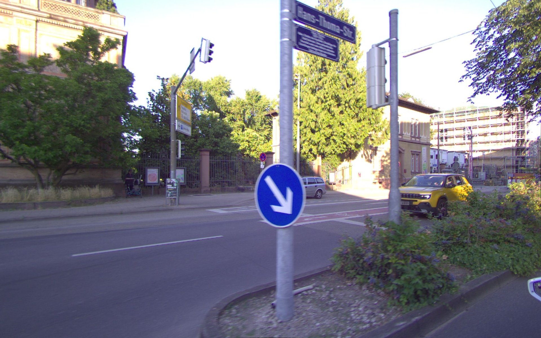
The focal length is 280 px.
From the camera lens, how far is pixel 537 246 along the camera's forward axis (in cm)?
481

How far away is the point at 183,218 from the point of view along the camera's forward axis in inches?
378

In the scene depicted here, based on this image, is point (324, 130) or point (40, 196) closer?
point (40, 196)

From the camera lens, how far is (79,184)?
15.6 metres

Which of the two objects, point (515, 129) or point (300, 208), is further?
point (515, 129)

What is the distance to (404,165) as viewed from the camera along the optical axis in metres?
35.4

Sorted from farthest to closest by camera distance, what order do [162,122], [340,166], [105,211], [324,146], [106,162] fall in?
[340,166] > [324,146] > [162,122] > [106,162] > [105,211]

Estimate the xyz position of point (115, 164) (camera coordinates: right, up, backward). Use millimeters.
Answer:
(-8839, 382, -15663)

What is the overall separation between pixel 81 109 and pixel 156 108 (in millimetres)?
10096

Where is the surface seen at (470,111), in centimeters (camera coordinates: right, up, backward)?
(5294, 1512, -7400)

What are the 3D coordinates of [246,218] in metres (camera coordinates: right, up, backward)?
(-0.90, -1.54, -9.45)

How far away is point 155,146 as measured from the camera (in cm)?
2092

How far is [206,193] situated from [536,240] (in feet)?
53.4

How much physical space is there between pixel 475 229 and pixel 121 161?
1538cm

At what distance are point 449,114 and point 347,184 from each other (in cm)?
6522

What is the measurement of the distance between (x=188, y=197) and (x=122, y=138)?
456 centimetres

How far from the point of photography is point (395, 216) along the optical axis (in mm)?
3599

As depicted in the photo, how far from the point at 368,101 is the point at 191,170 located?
60.4ft

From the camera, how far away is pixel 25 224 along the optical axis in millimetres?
8716

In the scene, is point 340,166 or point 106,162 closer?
point 106,162

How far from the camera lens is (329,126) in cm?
2550

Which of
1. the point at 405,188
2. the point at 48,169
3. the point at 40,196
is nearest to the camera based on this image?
the point at 405,188

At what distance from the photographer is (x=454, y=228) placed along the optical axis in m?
4.82
